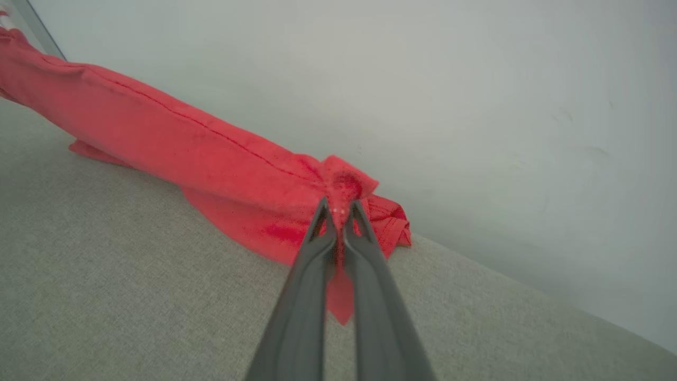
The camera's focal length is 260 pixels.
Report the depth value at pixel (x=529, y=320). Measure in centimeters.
Roughly 22.1 cm.
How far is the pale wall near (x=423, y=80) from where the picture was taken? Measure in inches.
Approximately 12.4 in.
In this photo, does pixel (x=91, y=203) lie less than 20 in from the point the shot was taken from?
yes
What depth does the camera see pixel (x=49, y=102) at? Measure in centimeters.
20.6 cm.
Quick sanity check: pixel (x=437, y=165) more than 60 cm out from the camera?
no
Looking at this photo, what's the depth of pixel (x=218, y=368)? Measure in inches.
The camera is 6.8 in from pixel (x=218, y=368).
